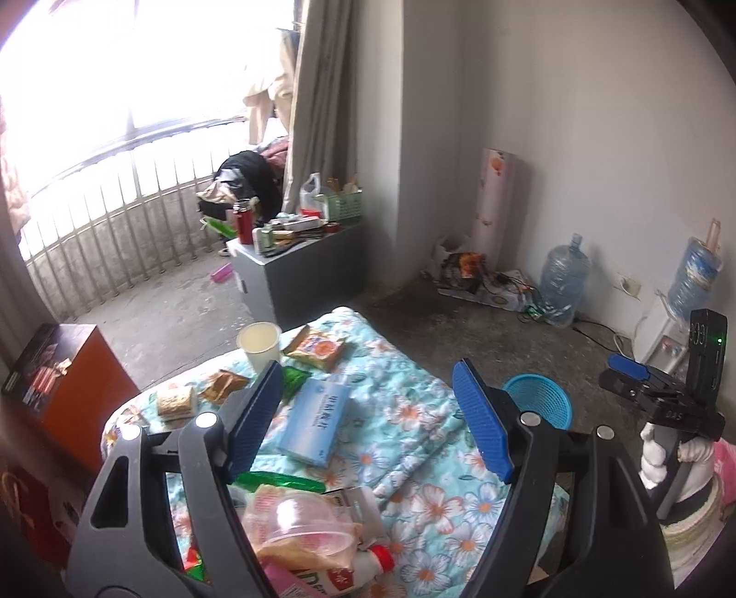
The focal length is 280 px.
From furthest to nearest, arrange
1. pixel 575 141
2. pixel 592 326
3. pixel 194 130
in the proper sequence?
1. pixel 194 130
2. pixel 592 326
3. pixel 575 141

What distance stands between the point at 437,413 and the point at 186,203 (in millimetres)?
2232

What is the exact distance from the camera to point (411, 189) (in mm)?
1361

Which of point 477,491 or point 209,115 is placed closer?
point 477,491

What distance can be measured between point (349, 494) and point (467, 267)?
1.312 metres

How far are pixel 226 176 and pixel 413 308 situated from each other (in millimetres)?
1277

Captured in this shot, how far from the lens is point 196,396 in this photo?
1.323 ft

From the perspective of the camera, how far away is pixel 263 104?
5.440ft

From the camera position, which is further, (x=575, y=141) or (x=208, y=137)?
(x=208, y=137)

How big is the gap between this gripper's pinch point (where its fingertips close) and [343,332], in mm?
444

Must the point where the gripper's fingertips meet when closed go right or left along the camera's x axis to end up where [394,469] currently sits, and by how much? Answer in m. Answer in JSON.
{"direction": "right", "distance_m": 0.033}

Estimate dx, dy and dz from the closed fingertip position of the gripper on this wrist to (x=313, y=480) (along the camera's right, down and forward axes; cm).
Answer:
(-7.1, 20.1, 16.3)

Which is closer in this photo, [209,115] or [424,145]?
[424,145]

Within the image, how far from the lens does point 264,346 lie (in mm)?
443

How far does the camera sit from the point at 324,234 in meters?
1.233

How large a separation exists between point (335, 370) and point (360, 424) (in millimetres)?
115

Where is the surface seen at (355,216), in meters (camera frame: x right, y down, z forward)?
(-0.076, -0.379, 1.382)

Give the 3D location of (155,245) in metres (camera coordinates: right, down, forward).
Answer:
(-1.662, -0.360, 1.697)

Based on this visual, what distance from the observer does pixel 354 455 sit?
35.0cm

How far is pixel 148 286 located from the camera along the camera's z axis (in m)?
1.622

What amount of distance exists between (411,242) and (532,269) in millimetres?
799

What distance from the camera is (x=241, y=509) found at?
223mm

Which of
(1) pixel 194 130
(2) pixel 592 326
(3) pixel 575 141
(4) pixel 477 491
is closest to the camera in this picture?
(4) pixel 477 491

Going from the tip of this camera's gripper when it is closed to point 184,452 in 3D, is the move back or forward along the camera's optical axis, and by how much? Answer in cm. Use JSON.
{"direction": "back", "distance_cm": 7.5}

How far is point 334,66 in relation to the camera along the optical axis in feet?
3.485

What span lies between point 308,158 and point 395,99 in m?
0.526

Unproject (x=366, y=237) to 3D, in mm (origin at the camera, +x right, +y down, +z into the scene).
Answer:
(-23, -306, 1542)
